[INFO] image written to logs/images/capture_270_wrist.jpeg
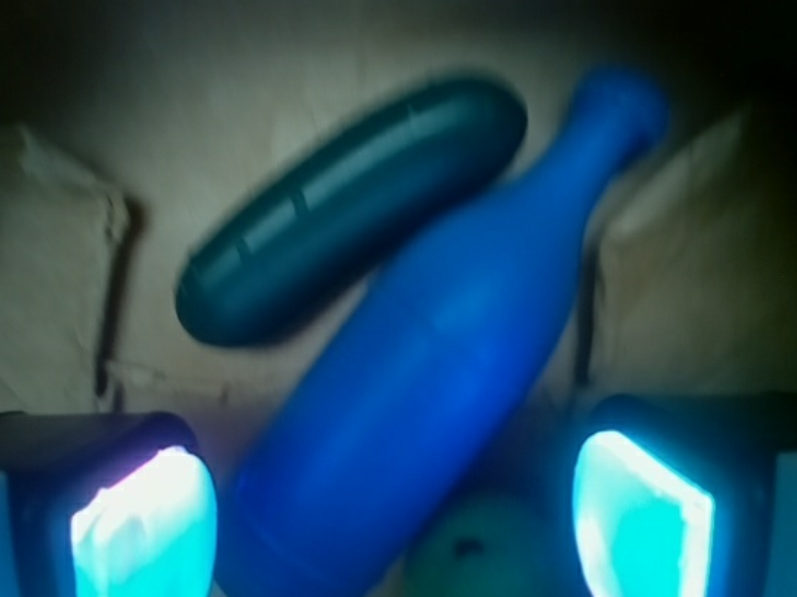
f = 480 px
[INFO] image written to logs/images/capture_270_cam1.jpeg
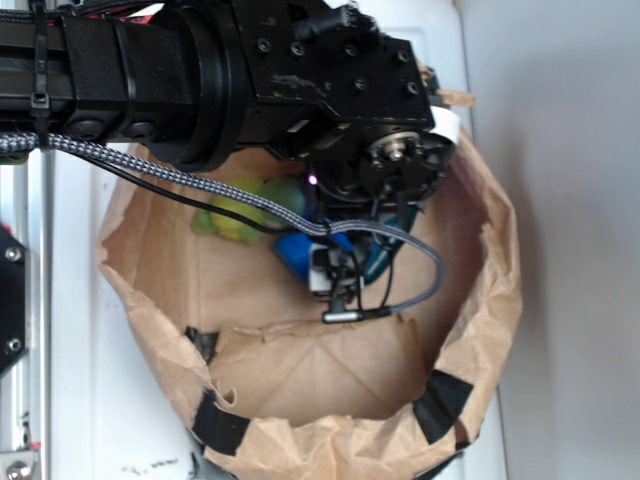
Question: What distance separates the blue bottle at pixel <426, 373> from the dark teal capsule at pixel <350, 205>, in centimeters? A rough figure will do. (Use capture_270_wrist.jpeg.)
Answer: 3 centimetres

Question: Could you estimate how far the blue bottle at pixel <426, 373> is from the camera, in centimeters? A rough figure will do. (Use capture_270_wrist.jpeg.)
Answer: 7 centimetres

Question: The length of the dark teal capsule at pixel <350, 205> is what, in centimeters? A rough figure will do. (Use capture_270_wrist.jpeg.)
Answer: 7 centimetres

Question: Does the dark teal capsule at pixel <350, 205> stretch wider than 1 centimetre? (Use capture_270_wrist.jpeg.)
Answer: Yep

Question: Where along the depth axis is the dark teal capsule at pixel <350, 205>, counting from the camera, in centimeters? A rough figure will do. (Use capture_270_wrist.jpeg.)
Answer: 8 centimetres

